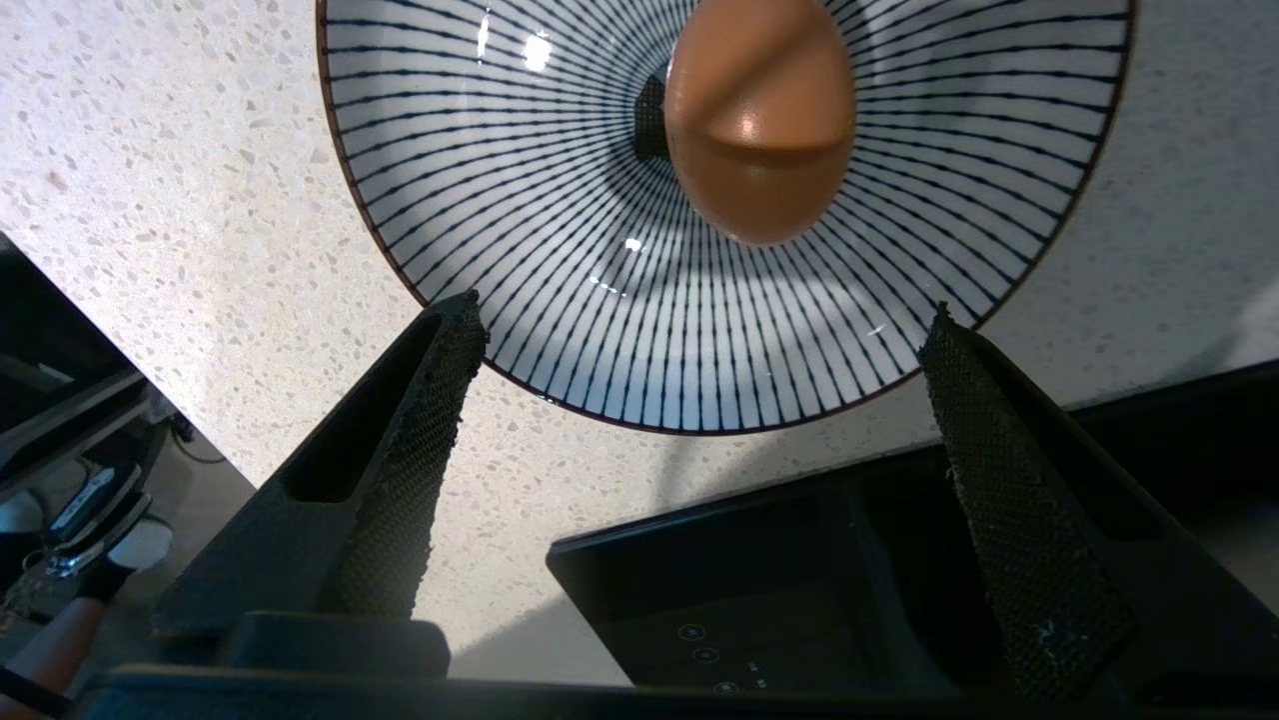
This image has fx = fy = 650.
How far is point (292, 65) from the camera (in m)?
0.176
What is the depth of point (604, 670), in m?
0.331
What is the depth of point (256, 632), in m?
0.057
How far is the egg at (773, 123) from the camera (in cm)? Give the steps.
Real size ≈ 4.1 cm
Endpoints: (664, 123), (854, 123)
Size in pixels = 854 - 664 = 190 px
Depth = focal length · real size / size in pixels = 650 · 4.1 / 190 = 14.0 cm
